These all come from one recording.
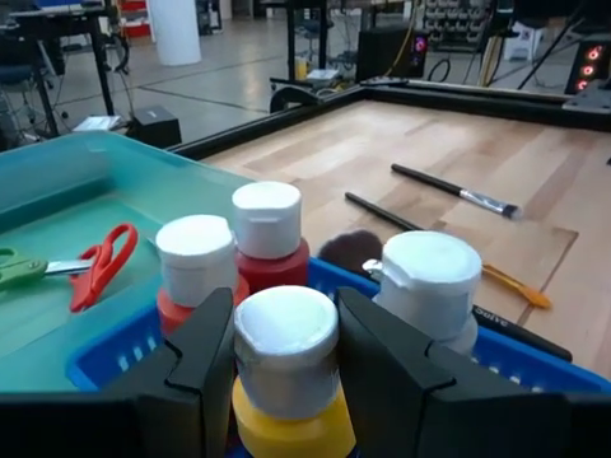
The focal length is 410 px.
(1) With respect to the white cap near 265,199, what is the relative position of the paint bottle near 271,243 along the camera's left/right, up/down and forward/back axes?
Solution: Right by 0.2 cm, down by 1.7 cm, back by 0.1 cm
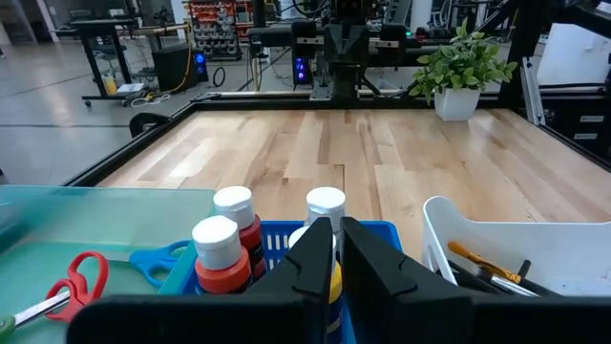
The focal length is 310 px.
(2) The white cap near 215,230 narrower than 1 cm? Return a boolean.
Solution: False
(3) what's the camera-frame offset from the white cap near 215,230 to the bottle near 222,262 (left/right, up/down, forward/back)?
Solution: Right by 0.5 cm, down by 1.8 cm, back by 0.3 cm
